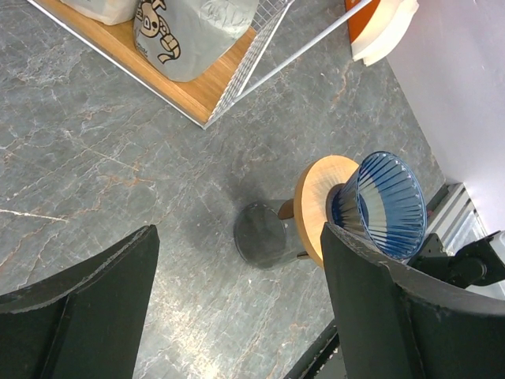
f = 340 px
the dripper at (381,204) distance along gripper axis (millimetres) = 124
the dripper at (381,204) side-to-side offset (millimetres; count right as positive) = 140
